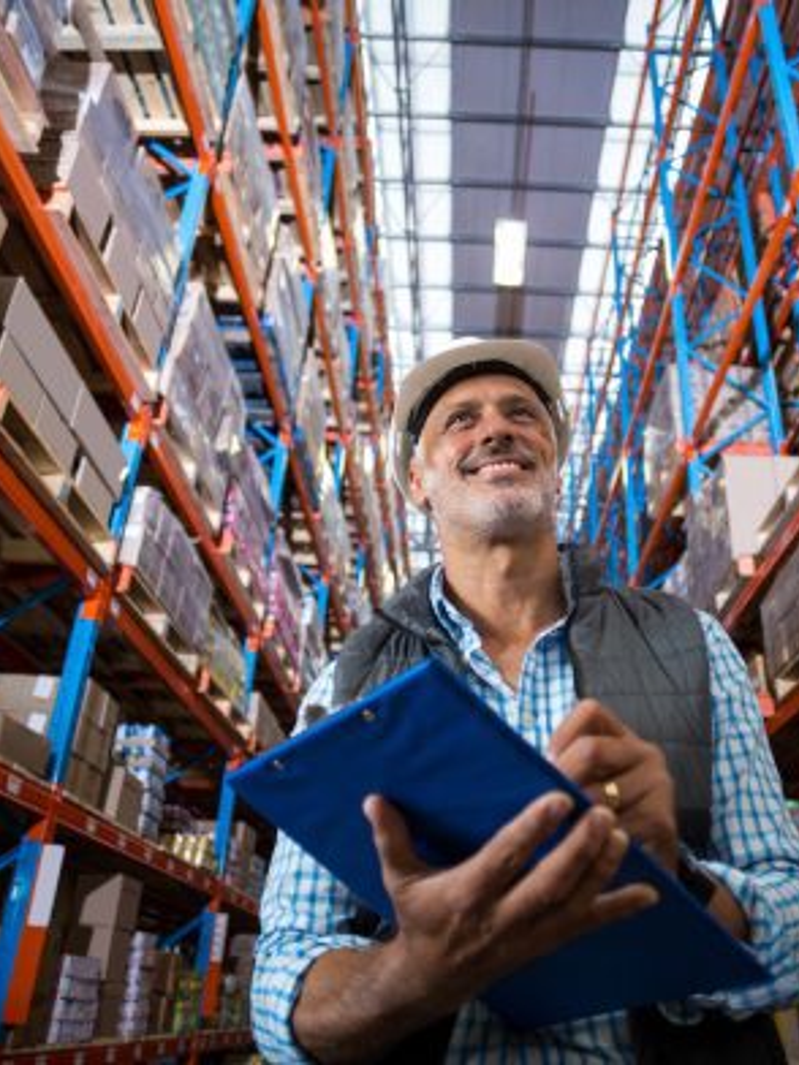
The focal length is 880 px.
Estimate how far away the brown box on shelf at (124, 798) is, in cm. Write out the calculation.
Opposite edges: (126, 767), (112, 821)
Actual size ≈ 32.2 cm
Size in pixels = √((126 − 112)² + (821 − 767)²) = 56 px
Distance = focal length × actual size / size in pixels = 880 × 32.2 / 56 = 506.0 cm
